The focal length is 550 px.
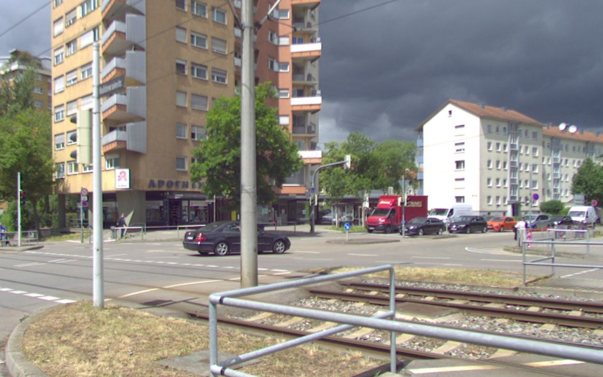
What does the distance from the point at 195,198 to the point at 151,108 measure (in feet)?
27.1

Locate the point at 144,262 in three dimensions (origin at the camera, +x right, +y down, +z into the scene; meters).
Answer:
(-5.65, 2.58, 19.04)

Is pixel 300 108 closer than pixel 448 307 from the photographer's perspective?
No

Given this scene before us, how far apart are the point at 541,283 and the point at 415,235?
31.9 metres

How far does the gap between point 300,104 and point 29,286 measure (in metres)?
48.6

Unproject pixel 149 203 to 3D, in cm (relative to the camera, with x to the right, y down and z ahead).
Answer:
(-1369, 128, 4806)

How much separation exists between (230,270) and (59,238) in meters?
38.0

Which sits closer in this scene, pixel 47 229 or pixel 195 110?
pixel 195 110

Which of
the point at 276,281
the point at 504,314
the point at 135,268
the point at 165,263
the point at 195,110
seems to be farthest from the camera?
the point at 195,110

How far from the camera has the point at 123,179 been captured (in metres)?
41.5

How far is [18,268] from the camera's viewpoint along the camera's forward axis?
16.8 metres

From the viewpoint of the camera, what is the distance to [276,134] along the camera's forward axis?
38417 millimetres

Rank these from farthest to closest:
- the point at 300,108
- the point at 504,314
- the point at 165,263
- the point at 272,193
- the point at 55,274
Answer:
the point at 300,108
the point at 272,193
the point at 165,263
the point at 55,274
the point at 504,314

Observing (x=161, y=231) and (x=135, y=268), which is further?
(x=161, y=231)

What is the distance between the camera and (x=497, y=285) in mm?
11530

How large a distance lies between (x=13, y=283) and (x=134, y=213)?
31794mm

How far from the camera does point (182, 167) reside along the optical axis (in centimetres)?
4788

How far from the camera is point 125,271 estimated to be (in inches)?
613

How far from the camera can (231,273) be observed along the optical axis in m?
14.8

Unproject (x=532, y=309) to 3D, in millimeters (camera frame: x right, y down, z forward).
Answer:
(3964, 2048, 9932)

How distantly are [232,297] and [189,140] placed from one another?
1555 inches

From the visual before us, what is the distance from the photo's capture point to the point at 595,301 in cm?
971

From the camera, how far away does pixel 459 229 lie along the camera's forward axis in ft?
159
